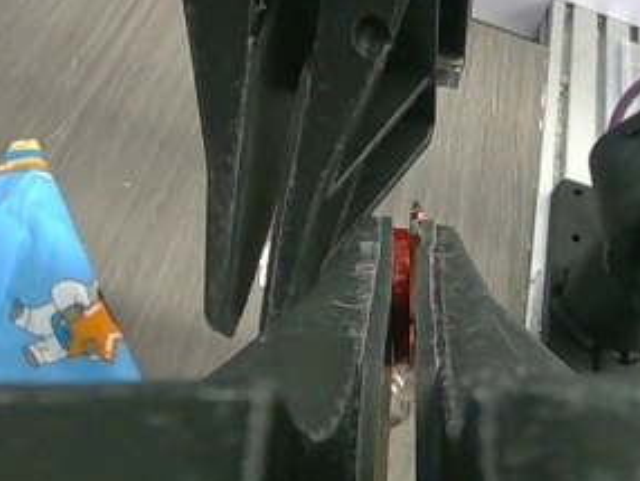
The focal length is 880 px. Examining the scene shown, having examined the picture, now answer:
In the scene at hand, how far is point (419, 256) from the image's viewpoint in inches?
4.87

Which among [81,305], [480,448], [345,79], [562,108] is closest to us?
[480,448]

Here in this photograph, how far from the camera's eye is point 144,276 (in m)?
0.480

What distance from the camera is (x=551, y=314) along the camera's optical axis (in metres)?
0.508

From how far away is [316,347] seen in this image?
91mm

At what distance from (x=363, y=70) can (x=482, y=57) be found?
48.2 cm

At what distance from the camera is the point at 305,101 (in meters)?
0.200

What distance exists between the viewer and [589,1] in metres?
0.712

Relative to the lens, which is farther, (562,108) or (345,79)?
(562,108)

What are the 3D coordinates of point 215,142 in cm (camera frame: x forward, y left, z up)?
(20.9, 2.4, 2.3)

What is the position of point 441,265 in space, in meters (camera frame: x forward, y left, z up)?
(0.118, -0.016, -0.003)

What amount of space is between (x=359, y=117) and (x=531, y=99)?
0.465 m

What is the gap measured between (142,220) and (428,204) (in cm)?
17.5

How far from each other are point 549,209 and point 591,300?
10.2 centimetres

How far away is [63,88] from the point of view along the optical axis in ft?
1.782

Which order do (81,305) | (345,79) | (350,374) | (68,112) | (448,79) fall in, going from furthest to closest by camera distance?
(68,112), (81,305), (448,79), (345,79), (350,374)

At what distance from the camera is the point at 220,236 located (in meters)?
0.214

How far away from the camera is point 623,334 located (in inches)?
18.88

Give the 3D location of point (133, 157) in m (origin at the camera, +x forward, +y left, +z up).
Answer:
(0.524, 0.108, 0.049)

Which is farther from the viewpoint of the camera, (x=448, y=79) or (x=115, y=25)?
(x=115, y=25)

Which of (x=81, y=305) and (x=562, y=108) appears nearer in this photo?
(x=81, y=305)

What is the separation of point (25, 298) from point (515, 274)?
276mm
